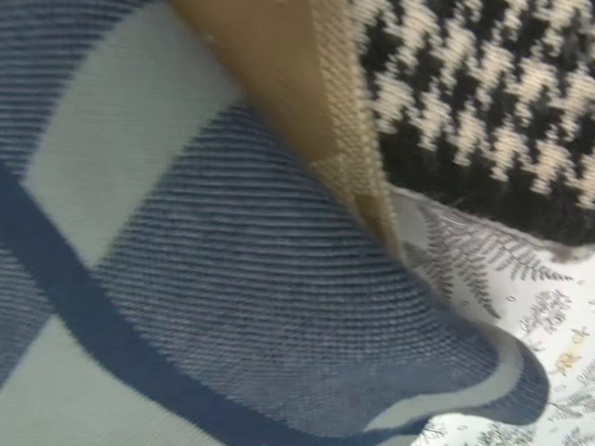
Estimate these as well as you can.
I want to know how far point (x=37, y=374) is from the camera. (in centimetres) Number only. 15.2
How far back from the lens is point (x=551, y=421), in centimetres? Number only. 26.6
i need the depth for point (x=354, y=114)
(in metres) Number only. 0.134
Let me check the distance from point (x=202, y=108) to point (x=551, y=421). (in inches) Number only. 10.5
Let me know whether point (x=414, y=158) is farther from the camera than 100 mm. Yes.
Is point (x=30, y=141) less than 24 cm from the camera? Yes.
